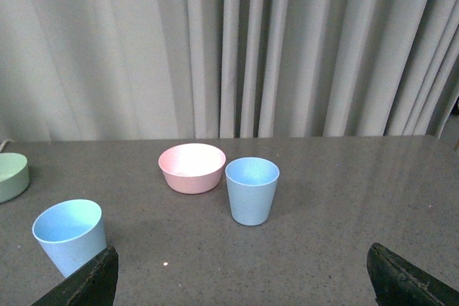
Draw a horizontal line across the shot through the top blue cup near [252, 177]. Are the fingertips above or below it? Below
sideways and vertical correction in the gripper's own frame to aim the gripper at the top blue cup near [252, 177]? Right: 4.6 cm; down: 15.5 cm
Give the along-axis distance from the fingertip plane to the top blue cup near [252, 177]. 33.6 cm
